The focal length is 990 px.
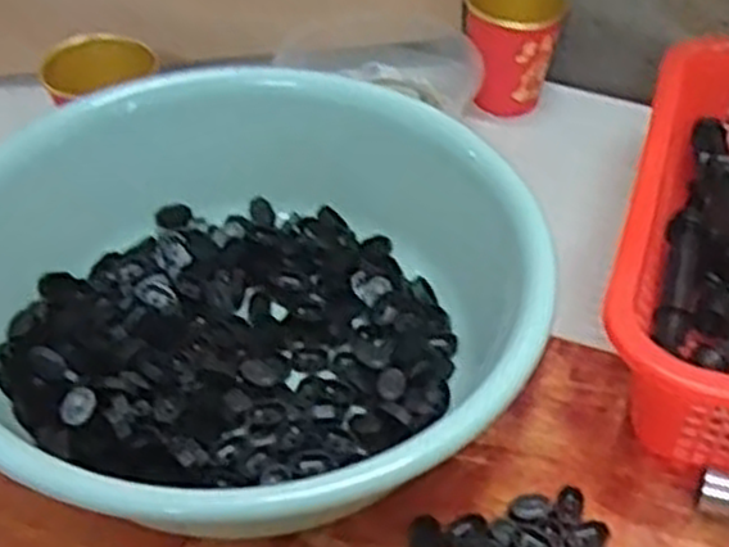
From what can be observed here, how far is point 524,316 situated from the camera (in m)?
0.461

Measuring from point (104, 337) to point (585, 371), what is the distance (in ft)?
0.873

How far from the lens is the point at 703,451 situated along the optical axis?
0.490 m

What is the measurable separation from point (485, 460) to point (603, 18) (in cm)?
38.0

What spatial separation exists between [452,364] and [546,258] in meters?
0.093

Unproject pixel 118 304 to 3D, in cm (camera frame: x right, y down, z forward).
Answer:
(-13.7, 1.8, 55.8)

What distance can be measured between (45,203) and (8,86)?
23.5cm

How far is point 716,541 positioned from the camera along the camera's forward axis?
1.568ft

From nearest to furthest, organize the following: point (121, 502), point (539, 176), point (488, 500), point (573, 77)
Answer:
point (121, 502)
point (488, 500)
point (539, 176)
point (573, 77)

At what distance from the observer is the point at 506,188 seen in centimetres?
49.7

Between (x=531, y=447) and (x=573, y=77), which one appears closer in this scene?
(x=531, y=447)

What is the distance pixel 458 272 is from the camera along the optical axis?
0.555 metres

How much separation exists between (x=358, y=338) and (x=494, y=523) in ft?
0.450

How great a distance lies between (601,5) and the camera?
730mm

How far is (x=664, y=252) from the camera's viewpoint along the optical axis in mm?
577

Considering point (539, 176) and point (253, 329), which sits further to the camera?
point (539, 176)

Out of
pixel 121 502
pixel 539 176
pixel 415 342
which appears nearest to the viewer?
pixel 121 502

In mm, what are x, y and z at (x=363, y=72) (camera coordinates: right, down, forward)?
(0, -150, 750)

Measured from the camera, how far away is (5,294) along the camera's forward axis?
53.6cm

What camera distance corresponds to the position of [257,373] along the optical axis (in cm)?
53.5

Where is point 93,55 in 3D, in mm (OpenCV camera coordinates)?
(-180, -144, 676)

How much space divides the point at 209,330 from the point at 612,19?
388 millimetres

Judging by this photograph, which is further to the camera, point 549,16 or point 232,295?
point 549,16
